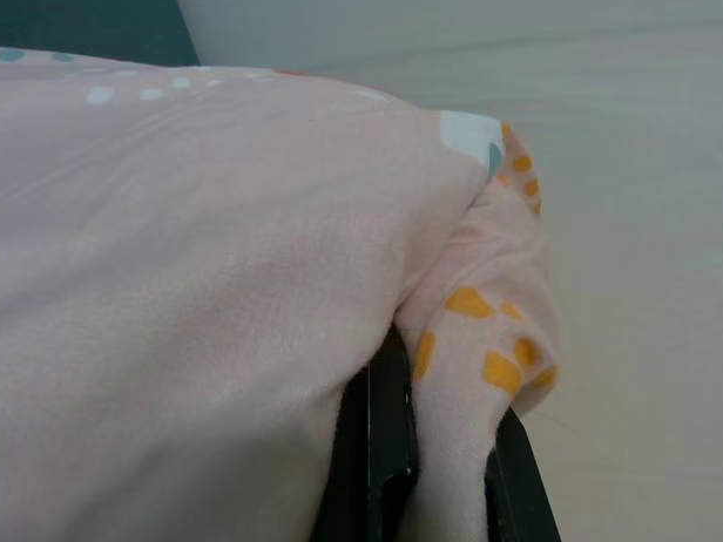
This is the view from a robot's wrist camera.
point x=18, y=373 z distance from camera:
67 mm.
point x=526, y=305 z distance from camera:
93 mm.
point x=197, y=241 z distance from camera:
83 mm.
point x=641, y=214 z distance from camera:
366 mm.
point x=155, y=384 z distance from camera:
68 mm.
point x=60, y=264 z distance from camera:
88 mm.
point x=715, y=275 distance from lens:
303 mm.
